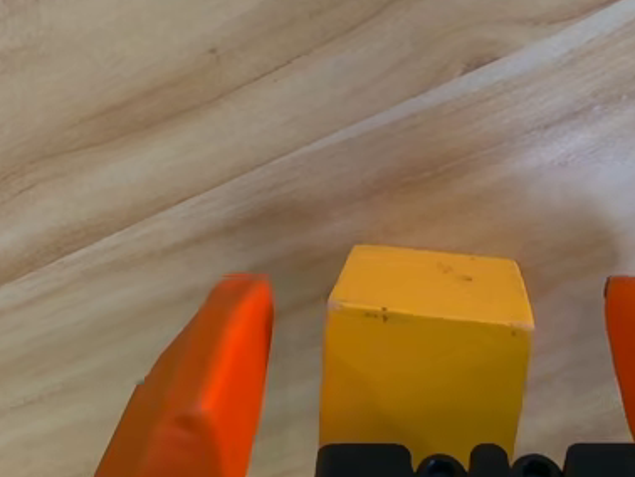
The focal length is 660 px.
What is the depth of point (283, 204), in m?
0.161
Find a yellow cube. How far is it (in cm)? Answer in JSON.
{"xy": [425, 348], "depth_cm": 12.8}
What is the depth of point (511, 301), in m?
0.135
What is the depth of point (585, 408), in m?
0.174
